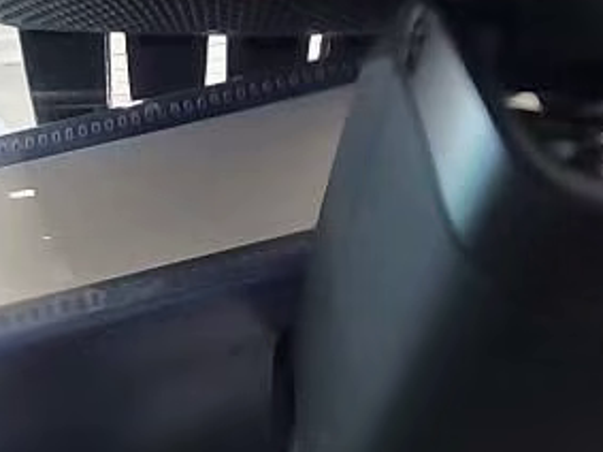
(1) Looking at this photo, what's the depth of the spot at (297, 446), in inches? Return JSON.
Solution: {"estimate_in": 3.3}
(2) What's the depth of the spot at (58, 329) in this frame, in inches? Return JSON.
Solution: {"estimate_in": 3.9}
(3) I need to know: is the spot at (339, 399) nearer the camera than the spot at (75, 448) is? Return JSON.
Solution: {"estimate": true}
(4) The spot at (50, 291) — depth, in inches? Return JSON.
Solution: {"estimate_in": 4.0}
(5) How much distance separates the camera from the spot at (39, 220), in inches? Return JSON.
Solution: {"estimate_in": 4.1}
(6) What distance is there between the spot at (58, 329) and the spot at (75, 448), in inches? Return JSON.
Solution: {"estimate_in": 1.4}
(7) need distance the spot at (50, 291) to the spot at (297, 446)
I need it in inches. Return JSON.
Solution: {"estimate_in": 1.9}
